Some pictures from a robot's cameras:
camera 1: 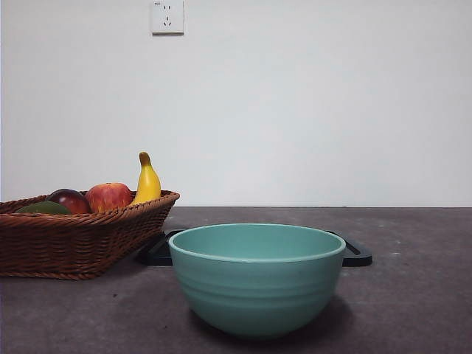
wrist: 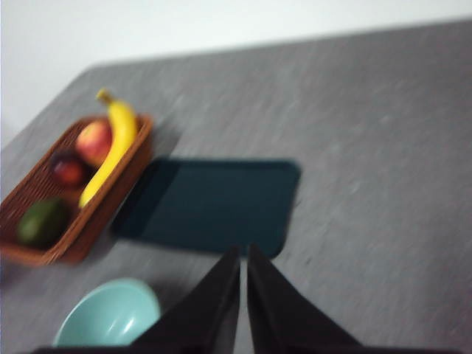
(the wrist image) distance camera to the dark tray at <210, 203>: 47.7 centimeters
